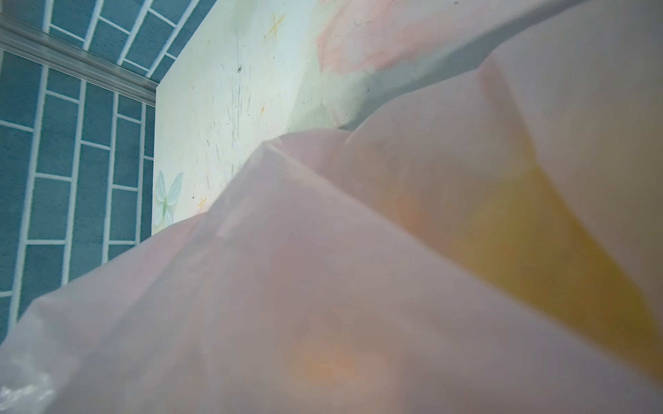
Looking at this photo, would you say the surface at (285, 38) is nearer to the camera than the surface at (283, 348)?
no
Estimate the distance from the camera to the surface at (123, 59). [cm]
40.8
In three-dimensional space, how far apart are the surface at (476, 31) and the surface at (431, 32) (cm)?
2.4
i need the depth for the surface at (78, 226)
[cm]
36.3
